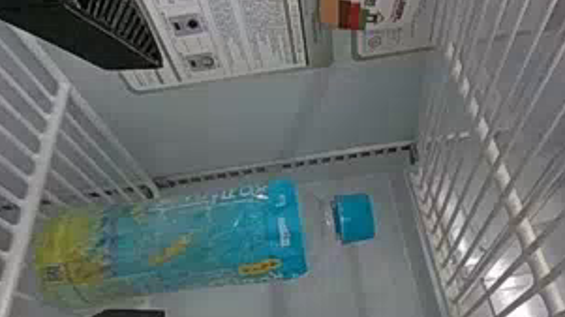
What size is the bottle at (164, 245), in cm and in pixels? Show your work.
Real size ~ 20.1 cm
Endpoints: (34, 264), (372, 217)
Size in the image = sqrt((372 - 34)**2 + (264 - 217)**2) = 341 px
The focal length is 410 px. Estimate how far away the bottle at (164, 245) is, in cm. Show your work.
Depth = focal length * real size / size in the image = 410 * 20.1 / 341 = 24.2 cm
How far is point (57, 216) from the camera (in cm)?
24.9
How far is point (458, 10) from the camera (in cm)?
25.6
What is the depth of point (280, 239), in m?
0.233
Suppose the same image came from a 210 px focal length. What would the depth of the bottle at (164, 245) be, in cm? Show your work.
Depth = focal length * real size / size in the image = 210 * 20.1 / 341 = 12.4 cm
